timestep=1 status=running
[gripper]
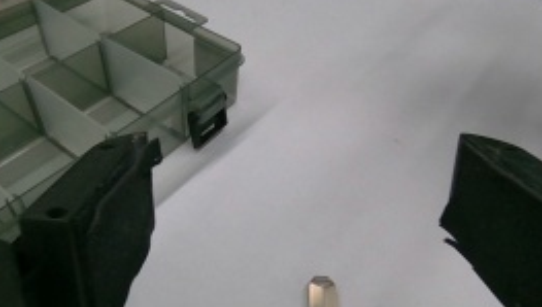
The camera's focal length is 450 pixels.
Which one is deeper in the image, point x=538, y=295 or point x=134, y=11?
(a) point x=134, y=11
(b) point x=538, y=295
(a) point x=134, y=11

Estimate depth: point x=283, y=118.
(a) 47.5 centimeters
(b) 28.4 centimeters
(b) 28.4 centimeters

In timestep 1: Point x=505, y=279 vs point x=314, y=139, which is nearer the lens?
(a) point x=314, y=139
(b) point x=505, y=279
(b) point x=505, y=279

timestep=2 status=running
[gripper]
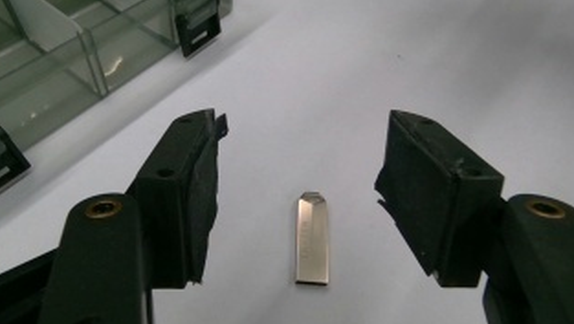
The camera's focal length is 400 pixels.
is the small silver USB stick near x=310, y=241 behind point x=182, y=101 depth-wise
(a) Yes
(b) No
(b) No

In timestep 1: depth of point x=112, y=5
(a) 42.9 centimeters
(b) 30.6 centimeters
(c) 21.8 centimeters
(b) 30.6 centimeters

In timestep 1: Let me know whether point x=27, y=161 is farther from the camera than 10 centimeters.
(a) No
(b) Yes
(b) Yes

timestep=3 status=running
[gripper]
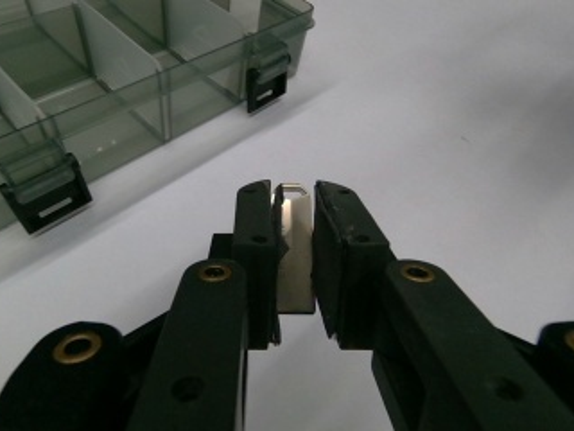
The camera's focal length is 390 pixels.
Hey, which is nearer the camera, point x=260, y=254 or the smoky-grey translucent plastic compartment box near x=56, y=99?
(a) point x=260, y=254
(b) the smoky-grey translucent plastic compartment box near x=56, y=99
(a) point x=260, y=254

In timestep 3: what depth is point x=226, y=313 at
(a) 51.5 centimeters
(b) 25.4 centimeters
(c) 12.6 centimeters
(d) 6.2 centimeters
(d) 6.2 centimeters

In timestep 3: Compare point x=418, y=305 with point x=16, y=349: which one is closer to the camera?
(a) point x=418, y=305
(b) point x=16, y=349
(a) point x=418, y=305

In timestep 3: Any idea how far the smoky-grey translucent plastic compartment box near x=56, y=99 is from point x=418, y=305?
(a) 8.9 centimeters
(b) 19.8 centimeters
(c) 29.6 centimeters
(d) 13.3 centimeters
(b) 19.8 centimeters

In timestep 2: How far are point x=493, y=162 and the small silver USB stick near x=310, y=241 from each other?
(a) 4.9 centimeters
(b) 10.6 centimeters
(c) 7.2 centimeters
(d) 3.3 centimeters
(b) 10.6 centimeters

